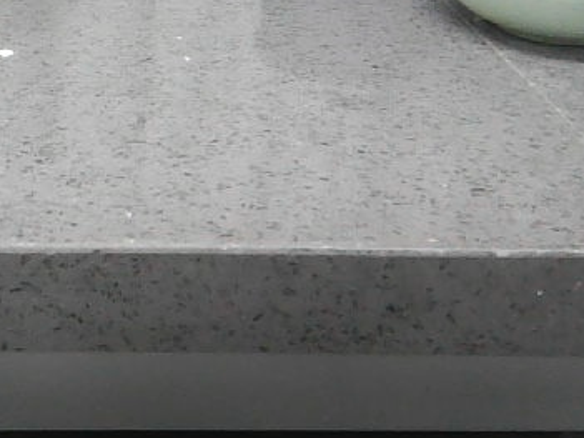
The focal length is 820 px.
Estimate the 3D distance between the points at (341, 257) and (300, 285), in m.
0.016
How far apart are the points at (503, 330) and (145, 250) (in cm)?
11.4
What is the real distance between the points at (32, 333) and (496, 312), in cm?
14.3
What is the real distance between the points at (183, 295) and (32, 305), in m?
0.046
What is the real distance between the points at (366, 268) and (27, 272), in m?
0.102
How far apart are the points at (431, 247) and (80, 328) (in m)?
0.110
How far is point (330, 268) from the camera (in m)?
0.245
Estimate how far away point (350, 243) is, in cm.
24.4
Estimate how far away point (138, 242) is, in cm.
24.5
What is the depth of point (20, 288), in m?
0.248
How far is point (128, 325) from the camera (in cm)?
25.4
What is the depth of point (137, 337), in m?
0.255
